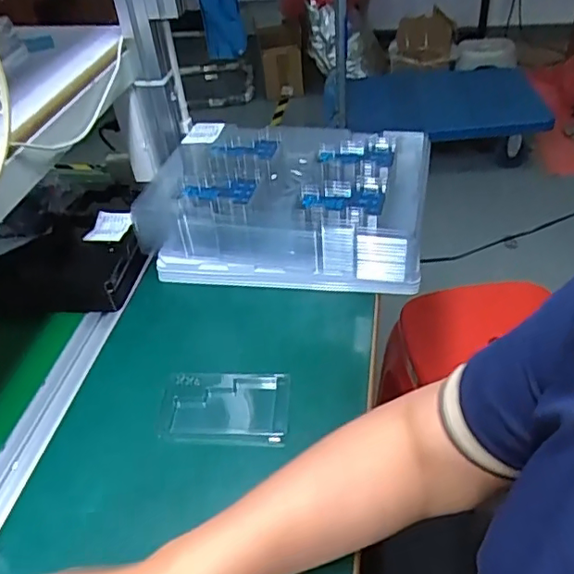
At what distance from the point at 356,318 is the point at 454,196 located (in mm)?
1290

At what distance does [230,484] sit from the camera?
1.663 ft

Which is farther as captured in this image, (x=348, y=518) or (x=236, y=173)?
(x=236, y=173)

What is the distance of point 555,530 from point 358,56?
214.9 cm

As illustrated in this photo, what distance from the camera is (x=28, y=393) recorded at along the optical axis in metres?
0.730

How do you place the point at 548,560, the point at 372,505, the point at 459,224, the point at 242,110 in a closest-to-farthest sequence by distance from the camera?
the point at 548,560, the point at 372,505, the point at 459,224, the point at 242,110

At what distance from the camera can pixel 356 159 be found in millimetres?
700

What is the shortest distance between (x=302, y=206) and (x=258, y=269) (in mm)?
90

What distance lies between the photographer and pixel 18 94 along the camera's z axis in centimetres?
74.9

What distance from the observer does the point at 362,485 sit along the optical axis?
389 millimetres

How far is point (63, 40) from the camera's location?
76.7 cm

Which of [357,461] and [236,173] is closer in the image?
[357,461]

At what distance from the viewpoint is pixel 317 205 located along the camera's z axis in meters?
0.654

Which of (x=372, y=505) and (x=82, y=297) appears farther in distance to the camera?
(x=82, y=297)

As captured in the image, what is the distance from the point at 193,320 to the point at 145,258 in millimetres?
107

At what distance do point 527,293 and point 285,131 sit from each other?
0.515m

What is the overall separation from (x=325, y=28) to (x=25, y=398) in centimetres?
181.8

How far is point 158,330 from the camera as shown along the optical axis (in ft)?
2.108

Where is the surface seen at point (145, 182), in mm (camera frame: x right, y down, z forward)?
(-202, -149, 804)

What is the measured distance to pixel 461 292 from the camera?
3.223ft

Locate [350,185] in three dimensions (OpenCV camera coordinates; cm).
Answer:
(7.4, -11.9, 65.9)

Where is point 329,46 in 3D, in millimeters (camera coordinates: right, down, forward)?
(163, -931, 2177)

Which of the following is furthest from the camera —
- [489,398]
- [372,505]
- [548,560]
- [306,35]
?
[306,35]
